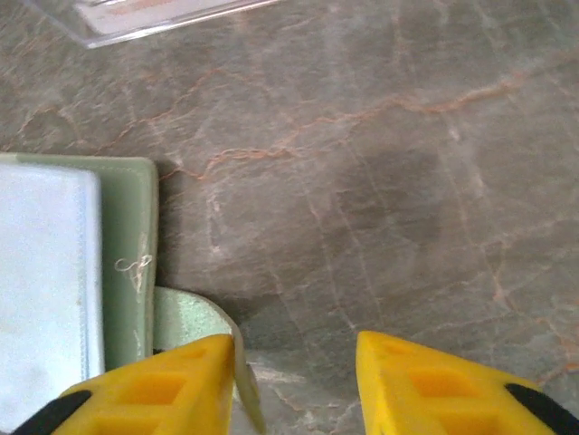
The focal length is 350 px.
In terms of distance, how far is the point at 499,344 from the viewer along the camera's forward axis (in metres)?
0.094

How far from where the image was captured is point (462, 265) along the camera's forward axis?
0.096 meters

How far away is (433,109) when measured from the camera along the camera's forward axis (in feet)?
0.313

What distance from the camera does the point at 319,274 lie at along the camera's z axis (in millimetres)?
105

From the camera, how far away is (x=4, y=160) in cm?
12.2

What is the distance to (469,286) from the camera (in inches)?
3.76

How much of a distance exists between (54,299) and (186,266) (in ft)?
0.138

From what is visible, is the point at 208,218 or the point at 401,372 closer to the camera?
the point at 401,372

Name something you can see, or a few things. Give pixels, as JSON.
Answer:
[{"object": "credit cards", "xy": [163, 7]}]

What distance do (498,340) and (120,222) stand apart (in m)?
0.114

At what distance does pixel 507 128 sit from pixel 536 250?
1.28 inches

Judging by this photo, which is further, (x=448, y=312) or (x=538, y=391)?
(x=448, y=312)

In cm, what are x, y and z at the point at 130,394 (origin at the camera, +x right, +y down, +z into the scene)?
(-3.2, 3.5, 6.8)

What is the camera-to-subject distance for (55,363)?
11.2cm

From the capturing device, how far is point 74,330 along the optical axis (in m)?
0.109

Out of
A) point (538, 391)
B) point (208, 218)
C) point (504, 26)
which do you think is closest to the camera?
point (538, 391)

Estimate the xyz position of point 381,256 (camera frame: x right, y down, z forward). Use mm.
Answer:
(25, 12, 101)

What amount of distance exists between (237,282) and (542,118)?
0.096 meters
